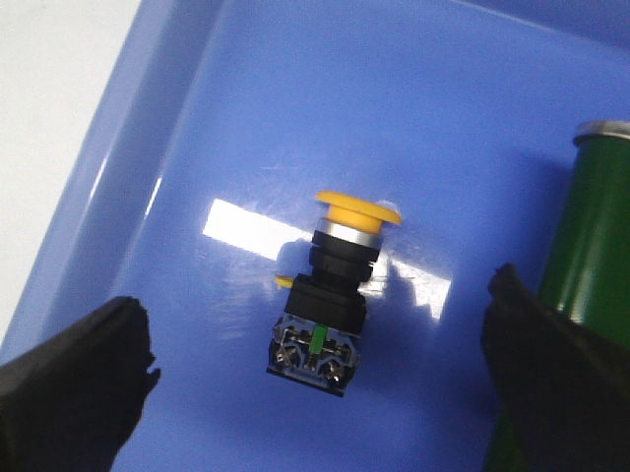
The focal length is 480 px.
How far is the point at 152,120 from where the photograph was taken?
21.9 cm

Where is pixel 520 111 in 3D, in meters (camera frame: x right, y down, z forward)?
(0.096, -0.048, 0.229)

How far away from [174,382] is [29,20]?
192 mm

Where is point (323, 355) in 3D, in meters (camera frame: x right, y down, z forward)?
(0.003, 0.057, 0.196)

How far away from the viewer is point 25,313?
0.652 feet

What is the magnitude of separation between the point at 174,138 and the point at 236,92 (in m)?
0.037

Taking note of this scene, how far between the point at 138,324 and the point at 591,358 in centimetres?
8.6

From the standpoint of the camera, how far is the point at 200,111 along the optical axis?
0.773 feet

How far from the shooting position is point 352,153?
0.759 ft

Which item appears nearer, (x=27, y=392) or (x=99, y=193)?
(x=27, y=392)

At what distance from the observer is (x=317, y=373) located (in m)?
0.196

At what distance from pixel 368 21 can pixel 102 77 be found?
13.3 centimetres

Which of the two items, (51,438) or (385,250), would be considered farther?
(385,250)

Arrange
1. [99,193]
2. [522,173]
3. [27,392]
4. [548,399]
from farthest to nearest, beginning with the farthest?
[522,173] → [99,193] → [548,399] → [27,392]

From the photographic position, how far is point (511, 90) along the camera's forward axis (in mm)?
230

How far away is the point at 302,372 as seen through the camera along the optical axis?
0.196 meters

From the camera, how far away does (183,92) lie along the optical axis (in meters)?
0.232

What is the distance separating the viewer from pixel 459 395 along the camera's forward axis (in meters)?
0.216

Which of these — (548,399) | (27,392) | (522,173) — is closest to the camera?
(27,392)

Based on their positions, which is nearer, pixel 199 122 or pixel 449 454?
pixel 449 454

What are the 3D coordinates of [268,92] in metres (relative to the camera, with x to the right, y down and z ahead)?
(-0.023, -0.059, 0.236)

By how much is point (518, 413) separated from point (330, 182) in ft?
0.483

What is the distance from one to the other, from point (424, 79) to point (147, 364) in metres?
0.184
